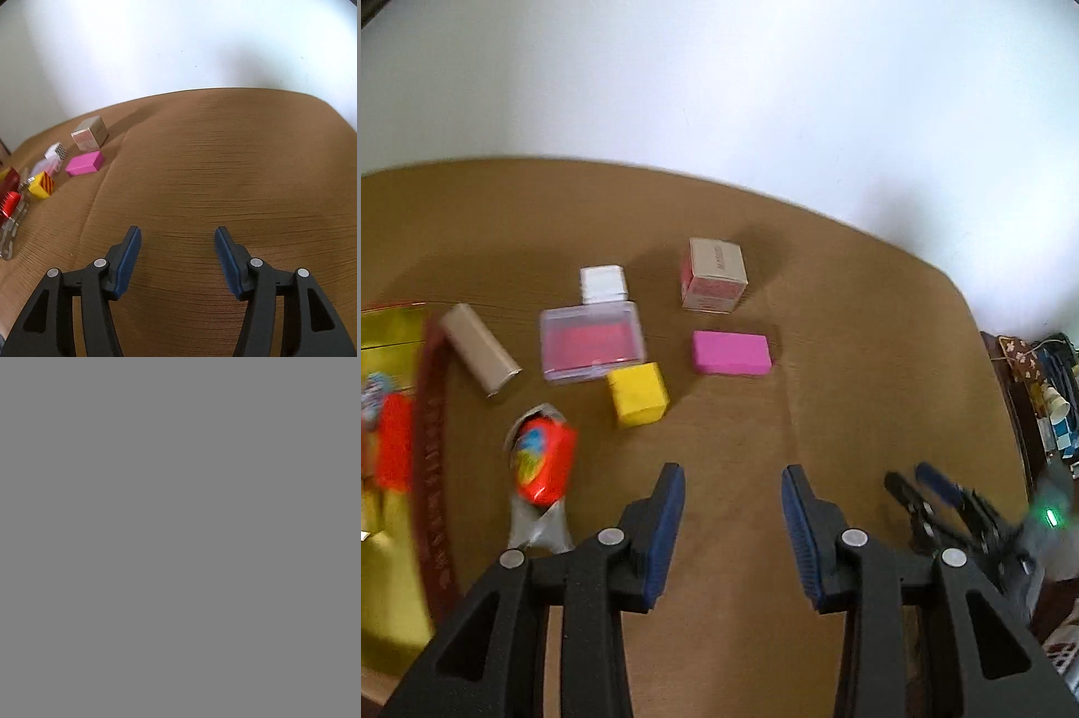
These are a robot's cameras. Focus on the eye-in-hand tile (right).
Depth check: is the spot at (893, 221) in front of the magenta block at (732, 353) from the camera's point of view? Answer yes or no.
No.
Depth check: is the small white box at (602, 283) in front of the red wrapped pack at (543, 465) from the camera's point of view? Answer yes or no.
No.
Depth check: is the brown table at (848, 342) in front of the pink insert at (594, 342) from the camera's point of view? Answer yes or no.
No.
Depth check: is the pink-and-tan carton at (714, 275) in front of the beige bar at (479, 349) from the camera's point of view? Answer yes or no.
No.
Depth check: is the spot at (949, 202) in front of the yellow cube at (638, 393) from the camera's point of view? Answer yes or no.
No.
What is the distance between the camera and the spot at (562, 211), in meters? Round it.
0.31m.
